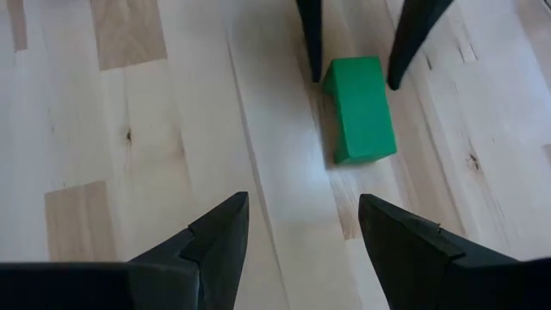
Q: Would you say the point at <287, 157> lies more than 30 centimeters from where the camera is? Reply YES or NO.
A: NO
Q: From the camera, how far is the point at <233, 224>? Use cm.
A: 8 centimeters
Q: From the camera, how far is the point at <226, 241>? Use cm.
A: 8 centimeters
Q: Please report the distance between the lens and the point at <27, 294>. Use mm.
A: 36 millimeters
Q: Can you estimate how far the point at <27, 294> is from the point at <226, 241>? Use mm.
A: 46 millimeters
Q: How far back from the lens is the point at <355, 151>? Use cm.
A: 16 centimeters
